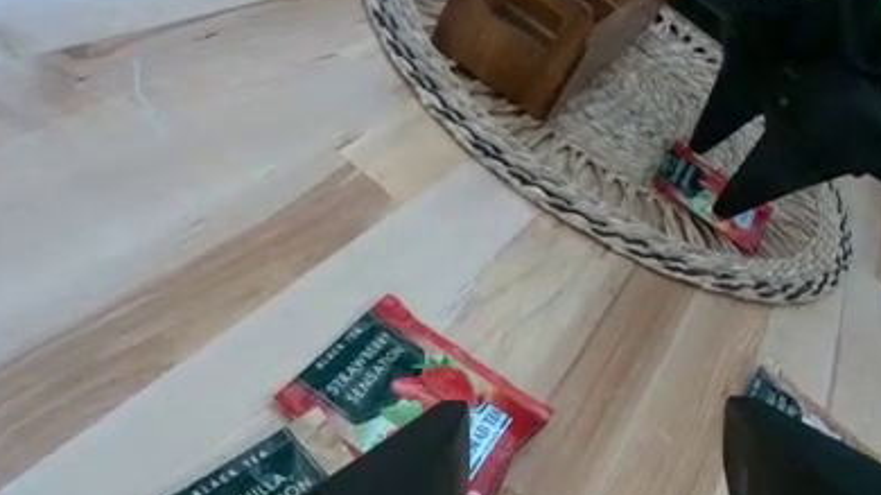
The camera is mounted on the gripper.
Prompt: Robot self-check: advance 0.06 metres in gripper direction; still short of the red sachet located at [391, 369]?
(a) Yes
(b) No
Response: (a)

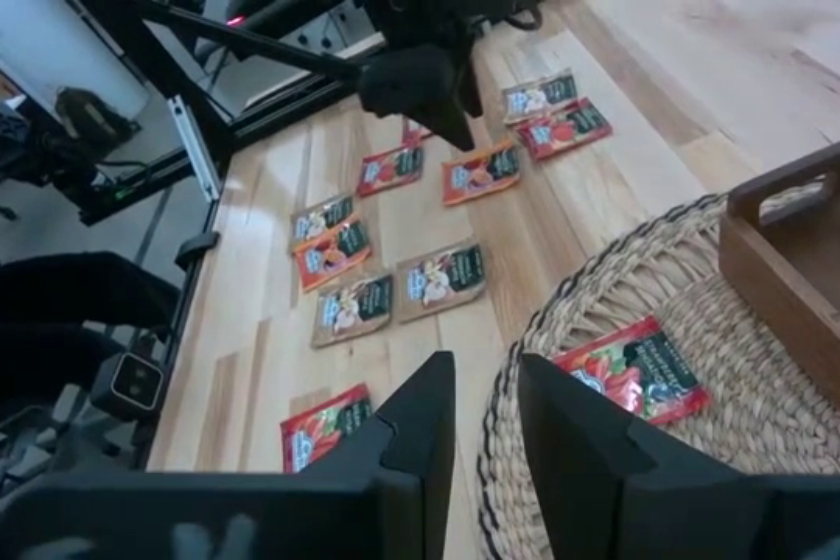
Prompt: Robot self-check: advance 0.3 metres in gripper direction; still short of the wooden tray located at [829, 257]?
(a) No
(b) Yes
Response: (a)

